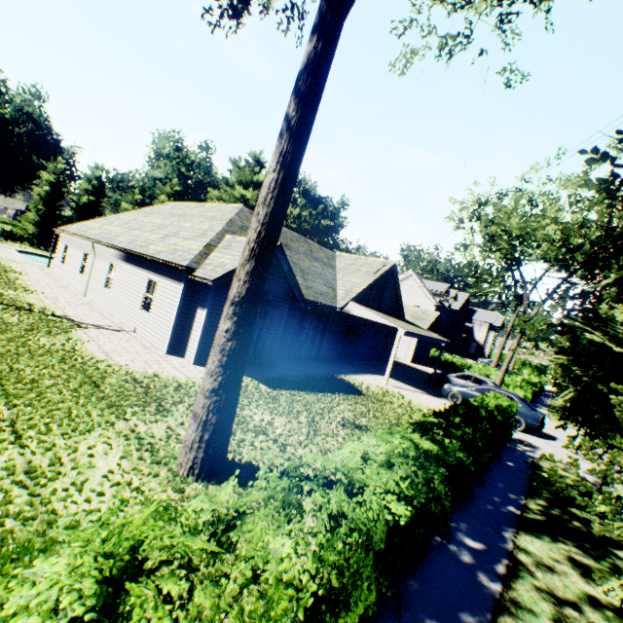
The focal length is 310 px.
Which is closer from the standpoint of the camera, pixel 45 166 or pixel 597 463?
pixel 597 463

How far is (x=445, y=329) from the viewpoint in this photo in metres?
50.7

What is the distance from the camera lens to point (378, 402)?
1334 cm

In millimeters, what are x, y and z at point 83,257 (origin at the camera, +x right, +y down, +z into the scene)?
(-14714, -3482, 20078)

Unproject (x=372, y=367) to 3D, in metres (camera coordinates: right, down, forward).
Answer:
(4.34, 4.00, 22.23)

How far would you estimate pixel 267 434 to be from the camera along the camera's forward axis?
7.71m

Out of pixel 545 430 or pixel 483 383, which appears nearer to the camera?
pixel 545 430

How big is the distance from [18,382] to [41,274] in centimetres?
1999

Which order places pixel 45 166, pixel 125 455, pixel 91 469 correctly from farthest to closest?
pixel 45 166 → pixel 125 455 → pixel 91 469

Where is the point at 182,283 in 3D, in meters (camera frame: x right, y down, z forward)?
(-4.91, -1.06, 11.85)

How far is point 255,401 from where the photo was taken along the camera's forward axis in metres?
9.69

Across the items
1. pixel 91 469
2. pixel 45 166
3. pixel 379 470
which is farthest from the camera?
pixel 45 166

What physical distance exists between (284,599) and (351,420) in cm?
882

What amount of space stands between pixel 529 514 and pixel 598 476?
6.10 m

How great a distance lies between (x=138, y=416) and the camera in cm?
691

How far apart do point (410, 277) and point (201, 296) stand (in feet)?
143

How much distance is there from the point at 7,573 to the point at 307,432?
23.8 ft

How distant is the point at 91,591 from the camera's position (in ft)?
5.20

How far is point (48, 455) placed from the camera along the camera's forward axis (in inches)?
197

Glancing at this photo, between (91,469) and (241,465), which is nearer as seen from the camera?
(91,469)

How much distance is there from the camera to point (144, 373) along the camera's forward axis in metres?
9.48

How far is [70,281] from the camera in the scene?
21.1 metres

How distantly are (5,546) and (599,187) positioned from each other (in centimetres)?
786
